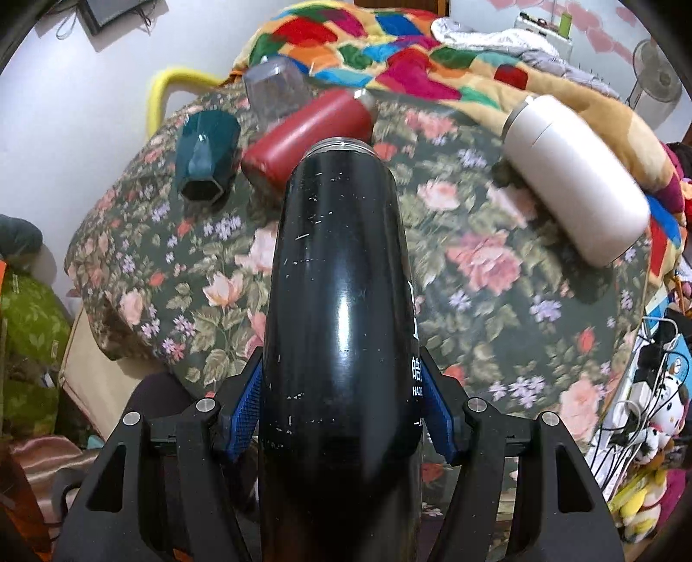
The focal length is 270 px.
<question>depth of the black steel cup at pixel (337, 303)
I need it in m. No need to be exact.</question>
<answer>About 0.09 m.</answer>
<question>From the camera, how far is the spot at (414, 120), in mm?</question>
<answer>It's about 240 mm away.</answer>
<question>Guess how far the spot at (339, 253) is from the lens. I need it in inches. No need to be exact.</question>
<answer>4 in from the camera.</answer>
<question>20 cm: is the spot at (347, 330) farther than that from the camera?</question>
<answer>No</answer>
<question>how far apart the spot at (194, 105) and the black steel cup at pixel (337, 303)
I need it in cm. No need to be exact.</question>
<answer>I get 76 cm.</answer>
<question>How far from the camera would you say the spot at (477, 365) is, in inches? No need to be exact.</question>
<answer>6 in from the camera.</answer>
